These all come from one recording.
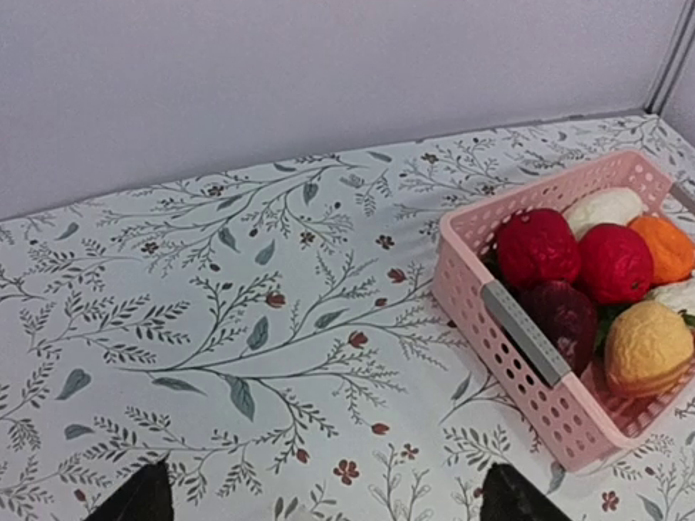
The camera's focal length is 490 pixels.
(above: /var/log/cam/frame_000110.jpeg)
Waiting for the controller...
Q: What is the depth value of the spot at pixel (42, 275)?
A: 0.377 meters
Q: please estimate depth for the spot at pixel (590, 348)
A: 0.321 meters
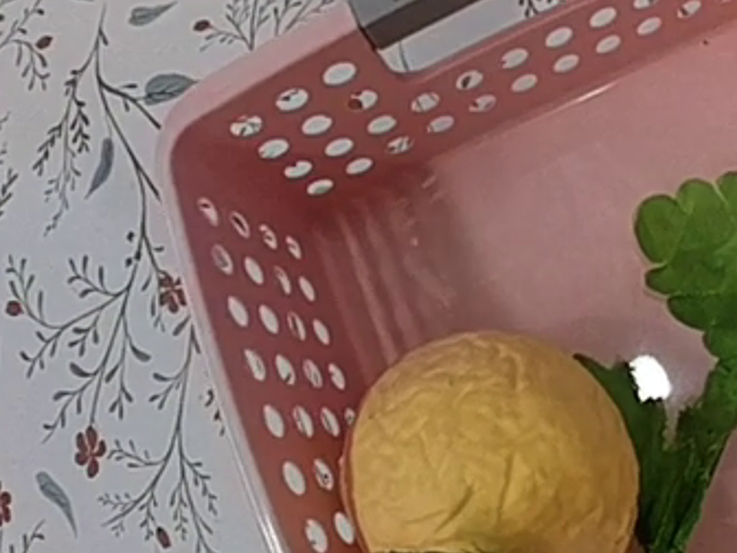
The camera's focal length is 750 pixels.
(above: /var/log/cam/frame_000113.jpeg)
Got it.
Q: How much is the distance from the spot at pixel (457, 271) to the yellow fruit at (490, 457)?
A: 0.097 meters
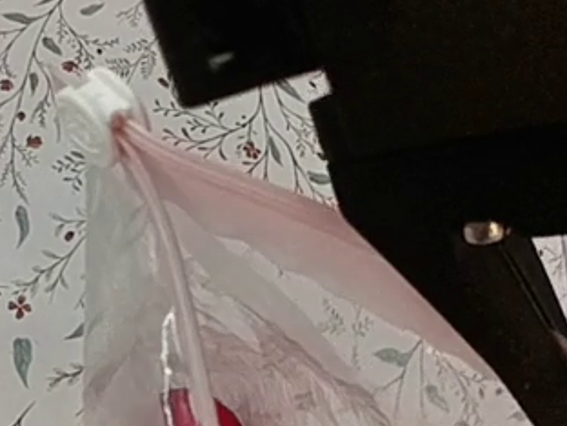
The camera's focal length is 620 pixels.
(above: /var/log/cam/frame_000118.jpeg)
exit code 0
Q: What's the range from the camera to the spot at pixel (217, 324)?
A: 0.418 meters
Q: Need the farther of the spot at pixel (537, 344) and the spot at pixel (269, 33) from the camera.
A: the spot at pixel (537, 344)
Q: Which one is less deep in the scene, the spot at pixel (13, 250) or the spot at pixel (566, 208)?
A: the spot at pixel (566, 208)
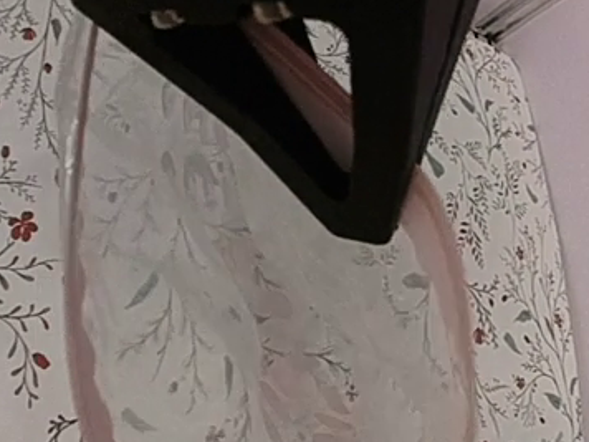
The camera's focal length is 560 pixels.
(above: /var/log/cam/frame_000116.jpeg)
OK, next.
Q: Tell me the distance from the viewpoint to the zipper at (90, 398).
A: 0.310 meters
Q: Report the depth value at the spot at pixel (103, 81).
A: 0.382 meters
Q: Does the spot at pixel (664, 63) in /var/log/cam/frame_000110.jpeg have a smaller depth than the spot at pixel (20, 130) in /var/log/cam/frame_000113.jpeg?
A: no
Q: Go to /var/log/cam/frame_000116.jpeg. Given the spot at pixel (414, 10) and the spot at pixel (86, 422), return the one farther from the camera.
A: the spot at pixel (86, 422)
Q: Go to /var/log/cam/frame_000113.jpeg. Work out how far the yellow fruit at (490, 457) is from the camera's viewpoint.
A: 0.153 meters
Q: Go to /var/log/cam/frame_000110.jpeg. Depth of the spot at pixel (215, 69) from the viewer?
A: 0.411 meters
